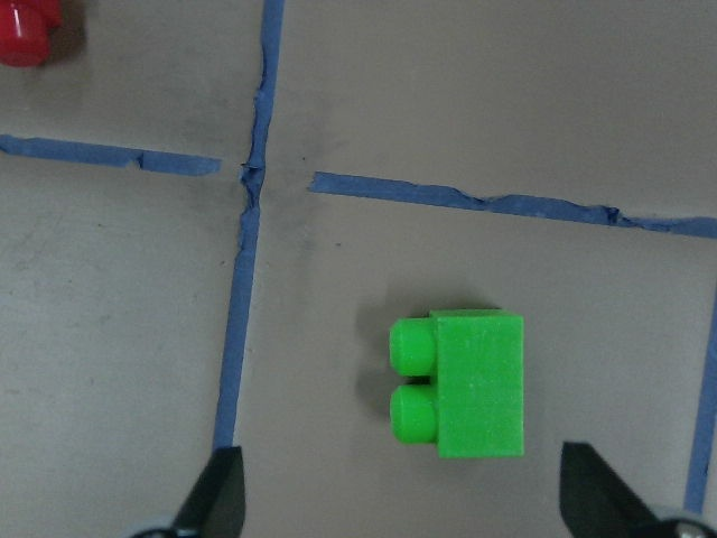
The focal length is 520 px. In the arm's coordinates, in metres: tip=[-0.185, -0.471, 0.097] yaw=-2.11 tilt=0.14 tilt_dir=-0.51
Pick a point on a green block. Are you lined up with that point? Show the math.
Green block: at (466, 411)
Going straight down, the gripper lands at: (387, 396)
Offset right in the picture ≈ 0.033 m
Offset up in the picture ≈ -0.003 m
Picture right, in the arm's axes = (cos(yaw), sin(yaw)) = (cos(-2.11), sin(-2.11)) = (-0.513, -0.858)
Picture up, in the arm's axes = (-sin(yaw), cos(yaw)) = (0.858, -0.513)
Move = offset right · picture right + offset up · picture up = 0.033 · (-0.513, -0.858) + (-0.003) · (0.858, -0.513) = (-0.020, -0.027) m
Target = tip + move = (-0.185, -0.471) + (-0.020, -0.027) = (-0.205, -0.498) m
Length of the move = √((-0.020)² + (-0.027)²) = 0.034 m
Lined up (within 0.02 m)? 0.034 ≥ 0.02, so no
